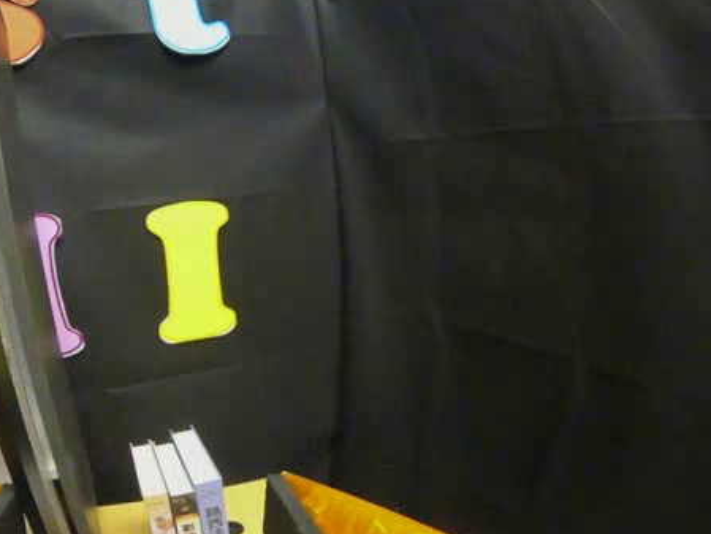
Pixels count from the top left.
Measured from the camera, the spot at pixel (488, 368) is 35 inches away.
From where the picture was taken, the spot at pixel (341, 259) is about 47 inches away.
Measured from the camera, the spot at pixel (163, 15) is 35 inches away.
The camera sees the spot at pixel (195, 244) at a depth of 39 inches.
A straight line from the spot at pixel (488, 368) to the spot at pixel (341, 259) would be 18 inches long.
